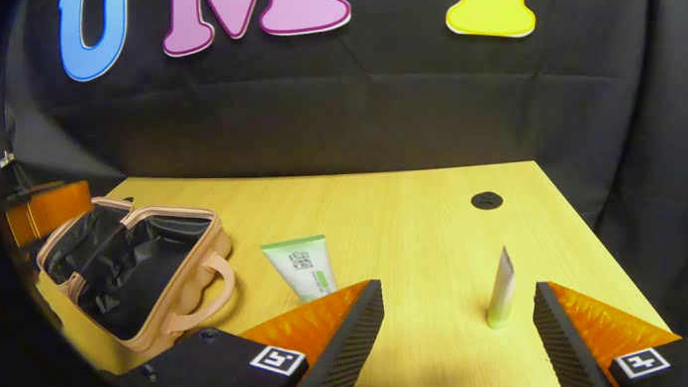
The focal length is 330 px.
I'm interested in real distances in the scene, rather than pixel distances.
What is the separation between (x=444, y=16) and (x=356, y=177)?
1.289 feet

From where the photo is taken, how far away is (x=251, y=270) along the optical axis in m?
0.457

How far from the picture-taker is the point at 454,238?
0.447 meters

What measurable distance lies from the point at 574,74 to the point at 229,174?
785 mm

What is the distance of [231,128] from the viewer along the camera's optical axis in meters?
0.609

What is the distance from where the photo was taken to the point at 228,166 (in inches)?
27.10

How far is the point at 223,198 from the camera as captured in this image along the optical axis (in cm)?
66.0

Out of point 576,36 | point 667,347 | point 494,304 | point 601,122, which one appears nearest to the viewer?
point 667,347

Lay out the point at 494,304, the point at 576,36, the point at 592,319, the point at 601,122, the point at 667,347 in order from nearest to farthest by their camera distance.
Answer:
the point at 667,347 < the point at 592,319 < the point at 494,304 < the point at 576,36 < the point at 601,122

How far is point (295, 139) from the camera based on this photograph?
2.015 feet

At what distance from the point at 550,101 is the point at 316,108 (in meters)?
0.457

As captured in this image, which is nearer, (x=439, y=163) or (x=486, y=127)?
(x=486, y=127)

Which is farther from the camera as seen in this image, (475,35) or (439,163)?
(439,163)

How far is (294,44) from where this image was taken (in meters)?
0.478

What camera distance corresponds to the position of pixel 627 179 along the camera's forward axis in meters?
0.533

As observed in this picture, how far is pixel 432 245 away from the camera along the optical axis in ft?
1.452

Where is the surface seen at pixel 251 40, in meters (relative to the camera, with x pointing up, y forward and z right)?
(0.280, 0.476, -0.181)

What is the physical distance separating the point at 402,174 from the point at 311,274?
404 millimetres

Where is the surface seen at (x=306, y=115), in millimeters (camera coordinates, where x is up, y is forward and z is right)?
(159, 574, -75)

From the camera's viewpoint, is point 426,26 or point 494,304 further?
point 426,26

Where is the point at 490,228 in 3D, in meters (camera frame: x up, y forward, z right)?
(-0.066, 0.448, 0.220)

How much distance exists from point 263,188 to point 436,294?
1.462 feet

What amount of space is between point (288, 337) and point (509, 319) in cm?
29.0
